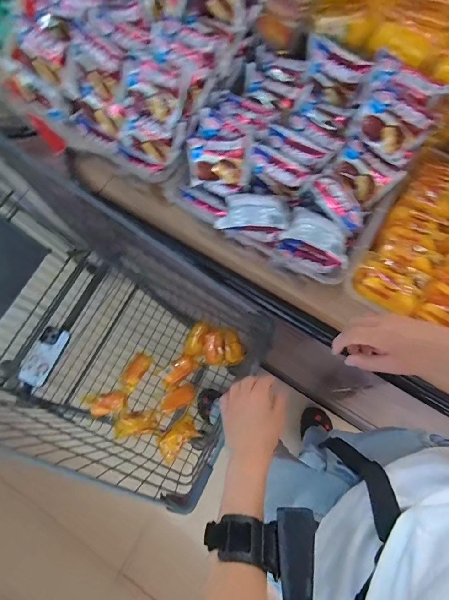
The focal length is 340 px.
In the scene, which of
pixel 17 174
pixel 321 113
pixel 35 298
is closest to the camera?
pixel 321 113

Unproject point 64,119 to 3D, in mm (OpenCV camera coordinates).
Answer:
(-258, -291, 544)

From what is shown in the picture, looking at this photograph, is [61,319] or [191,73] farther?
[61,319]

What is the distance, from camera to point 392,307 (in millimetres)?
456

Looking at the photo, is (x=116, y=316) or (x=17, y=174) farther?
(x=116, y=316)

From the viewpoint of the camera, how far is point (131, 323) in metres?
0.891

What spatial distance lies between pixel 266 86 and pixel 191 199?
20.6cm

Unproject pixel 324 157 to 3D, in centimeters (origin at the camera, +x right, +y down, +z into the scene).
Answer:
(14.7, -20.8, 49.4)

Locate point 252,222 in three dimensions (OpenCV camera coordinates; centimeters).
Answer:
(4.1, -11.1, 48.6)

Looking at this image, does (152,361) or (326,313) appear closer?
(326,313)

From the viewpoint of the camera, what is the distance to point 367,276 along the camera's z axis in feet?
1.531

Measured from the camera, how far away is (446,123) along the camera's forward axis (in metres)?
0.515

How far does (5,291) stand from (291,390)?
94.1cm

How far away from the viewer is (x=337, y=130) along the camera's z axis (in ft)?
1.743

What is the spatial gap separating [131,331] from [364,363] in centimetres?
64.6

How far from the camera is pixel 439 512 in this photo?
11.53 inches

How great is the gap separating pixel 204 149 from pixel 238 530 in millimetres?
471

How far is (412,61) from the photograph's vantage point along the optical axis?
45.8 centimetres

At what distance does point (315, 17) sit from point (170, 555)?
1.414 m

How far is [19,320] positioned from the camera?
31.93 inches

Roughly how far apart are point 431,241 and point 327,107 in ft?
0.842

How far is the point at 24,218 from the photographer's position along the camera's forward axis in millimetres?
739

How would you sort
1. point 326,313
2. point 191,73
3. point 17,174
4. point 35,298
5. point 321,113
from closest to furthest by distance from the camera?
point 191,73 < point 321,113 < point 326,313 < point 17,174 < point 35,298
